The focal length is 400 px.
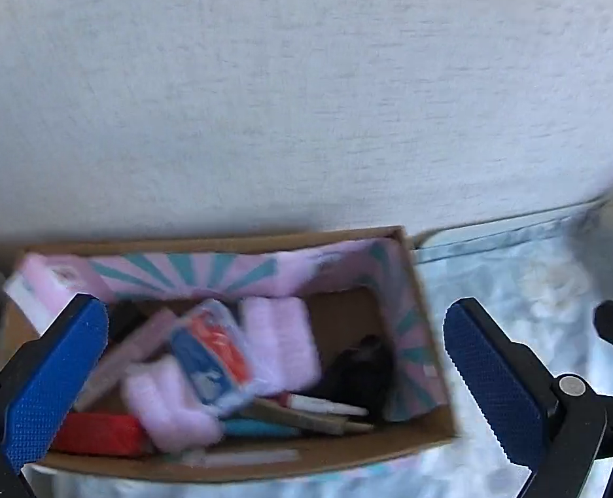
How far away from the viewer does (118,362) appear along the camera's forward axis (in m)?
0.33

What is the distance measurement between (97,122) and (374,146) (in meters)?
0.19

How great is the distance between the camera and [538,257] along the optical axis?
0.45 metres

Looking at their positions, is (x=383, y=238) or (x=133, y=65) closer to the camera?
(x=133, y=65)

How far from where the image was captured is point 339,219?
341 mm

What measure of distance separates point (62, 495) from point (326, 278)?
0.34 m

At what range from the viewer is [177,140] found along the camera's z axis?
0.24 m

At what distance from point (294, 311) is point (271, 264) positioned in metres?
0.05

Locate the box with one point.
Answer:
(251,459)

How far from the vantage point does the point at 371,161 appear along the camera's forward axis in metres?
0.29

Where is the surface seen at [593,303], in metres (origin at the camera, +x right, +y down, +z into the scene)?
(0.365, 0.079, 0.415)

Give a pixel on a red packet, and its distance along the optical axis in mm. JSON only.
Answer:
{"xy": [101, 436], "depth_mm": 267}

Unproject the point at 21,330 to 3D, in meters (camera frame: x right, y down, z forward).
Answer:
(-0.244, 0.078, 0.282)

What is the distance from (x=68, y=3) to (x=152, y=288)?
257mm

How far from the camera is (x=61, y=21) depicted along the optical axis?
0.492 feet

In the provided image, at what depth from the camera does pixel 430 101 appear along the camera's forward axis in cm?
24.3

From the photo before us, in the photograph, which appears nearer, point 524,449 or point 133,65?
point 524,449

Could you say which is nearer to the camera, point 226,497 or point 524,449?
point 524,449

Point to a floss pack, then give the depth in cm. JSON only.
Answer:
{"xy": [212, 360], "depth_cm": 29.4}

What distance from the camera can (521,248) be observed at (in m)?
0.46
